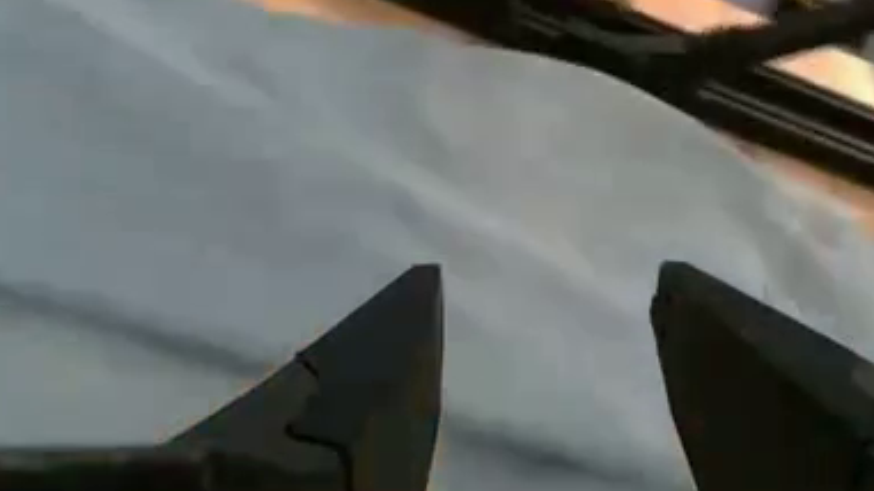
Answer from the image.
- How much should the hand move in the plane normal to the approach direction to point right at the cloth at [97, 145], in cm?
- Left by 15.8cm, down by 2.9cm.
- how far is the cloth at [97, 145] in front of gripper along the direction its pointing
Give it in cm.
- 16.7cm.
